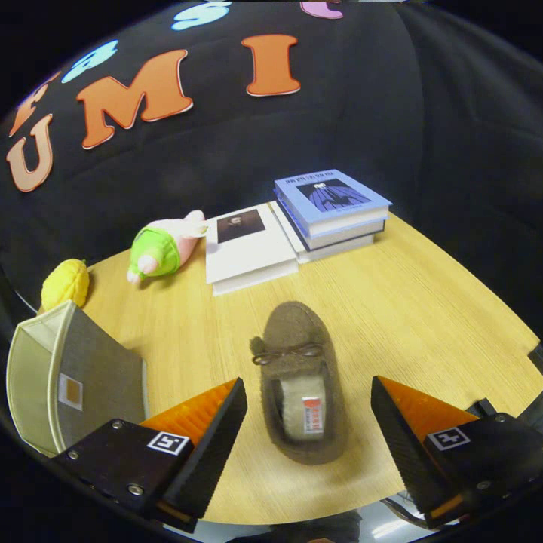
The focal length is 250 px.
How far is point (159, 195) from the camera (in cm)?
60.9
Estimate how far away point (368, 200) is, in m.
0.43
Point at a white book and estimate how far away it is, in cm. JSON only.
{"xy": [252, 257], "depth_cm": 42.9}
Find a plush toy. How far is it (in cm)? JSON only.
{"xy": [165, 242], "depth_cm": 40.2}
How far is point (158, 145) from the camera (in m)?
0.50
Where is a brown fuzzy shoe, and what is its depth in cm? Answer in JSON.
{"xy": [305, 417], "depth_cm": 20.2}
